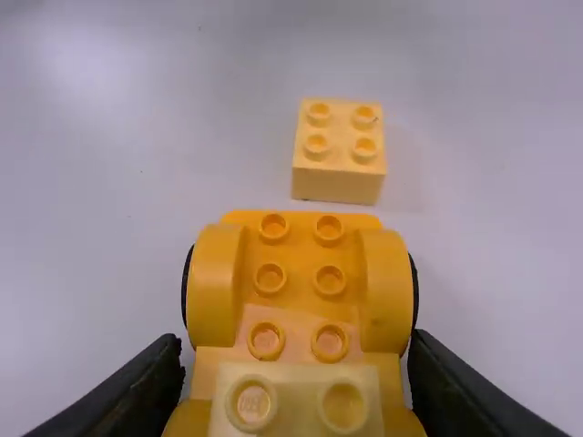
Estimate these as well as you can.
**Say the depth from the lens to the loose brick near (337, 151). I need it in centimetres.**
The loose brick near (337, 151) lies at roughly 12.5cm from the camera.

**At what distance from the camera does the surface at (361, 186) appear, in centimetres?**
From the viewpoint of this photo, the surface at (361, 186) is 12.7cm away.

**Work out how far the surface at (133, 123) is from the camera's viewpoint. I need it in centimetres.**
From where the picture was taken, the surface at (133, 123) is about 15.7cm away.

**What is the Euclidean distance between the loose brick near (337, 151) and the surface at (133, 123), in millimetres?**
The distance of the loose brick near (337, 151) from the surface at (133, 123) is about 94mm.

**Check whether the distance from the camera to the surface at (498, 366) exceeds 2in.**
Yes

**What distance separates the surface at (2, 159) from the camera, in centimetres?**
The surface at (2, 159) is at a depth of 14.7cm.

